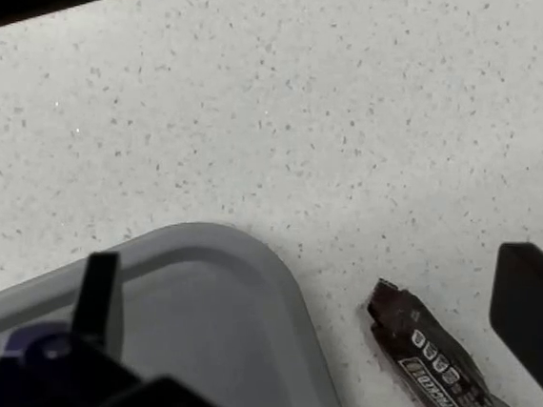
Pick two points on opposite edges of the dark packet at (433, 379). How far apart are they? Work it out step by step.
True size ≈ 3.4 cm
Edge pixels: (415, 396), (466, 351)
Size in the image = √((466 − 415)² + (396 − 351)²) = 68 px
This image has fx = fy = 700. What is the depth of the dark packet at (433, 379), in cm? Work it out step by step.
Distance = focal length × true size ÷ size in the image = 700 × 3.4 ÷ 68 = 35.0 cm
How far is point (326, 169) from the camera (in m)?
0.358
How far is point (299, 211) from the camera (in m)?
0.356
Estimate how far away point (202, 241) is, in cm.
33.0
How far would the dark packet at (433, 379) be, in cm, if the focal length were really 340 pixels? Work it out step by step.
Distance = focal length × true size ÷ size in the image = 340 × 3.4 ÷ 68 = 17.0 cm
